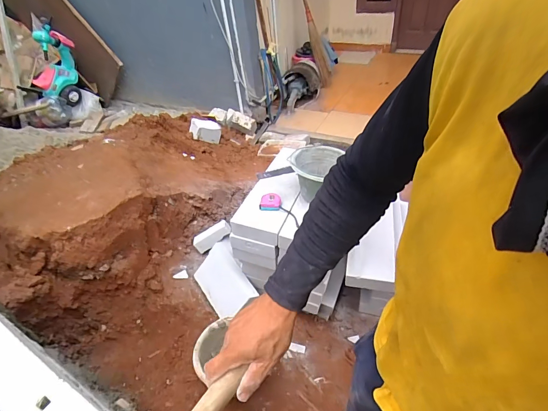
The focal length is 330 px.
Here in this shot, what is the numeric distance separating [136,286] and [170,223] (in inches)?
15.30

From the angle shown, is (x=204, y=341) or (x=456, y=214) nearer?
(x=456, y=214)

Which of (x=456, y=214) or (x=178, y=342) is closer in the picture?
(x=456, y=214)

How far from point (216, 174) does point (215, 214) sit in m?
0.339

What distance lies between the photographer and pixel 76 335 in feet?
4.823

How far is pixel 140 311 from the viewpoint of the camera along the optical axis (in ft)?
5.005

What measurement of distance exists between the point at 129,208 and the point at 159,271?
1.127ft

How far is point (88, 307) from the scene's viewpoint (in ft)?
4.818

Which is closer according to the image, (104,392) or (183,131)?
(104,392)

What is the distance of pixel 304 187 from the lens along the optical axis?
1.358m

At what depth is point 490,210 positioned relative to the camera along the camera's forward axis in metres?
0.197

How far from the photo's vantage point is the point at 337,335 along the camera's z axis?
5.145 ft

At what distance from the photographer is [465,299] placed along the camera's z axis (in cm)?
21.8

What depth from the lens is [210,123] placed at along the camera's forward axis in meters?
2.390

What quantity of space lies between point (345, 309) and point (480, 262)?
1587 millimetres

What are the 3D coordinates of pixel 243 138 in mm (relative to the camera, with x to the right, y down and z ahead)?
(-269, -583, 2862)

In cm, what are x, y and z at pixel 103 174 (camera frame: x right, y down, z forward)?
(-90.1, -16.3, 173.3)

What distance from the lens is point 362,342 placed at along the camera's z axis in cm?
61.1

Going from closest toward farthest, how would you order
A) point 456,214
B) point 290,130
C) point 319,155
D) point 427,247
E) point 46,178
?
point 456,214
point 427,247
point 319,155
point 46,178
point 290,130

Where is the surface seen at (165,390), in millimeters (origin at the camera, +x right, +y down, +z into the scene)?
(-445, 759, 1354)

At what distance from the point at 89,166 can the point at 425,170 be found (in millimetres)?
1964

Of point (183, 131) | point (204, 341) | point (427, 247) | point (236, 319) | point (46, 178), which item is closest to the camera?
point (427, 247)

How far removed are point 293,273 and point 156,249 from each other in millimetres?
1385
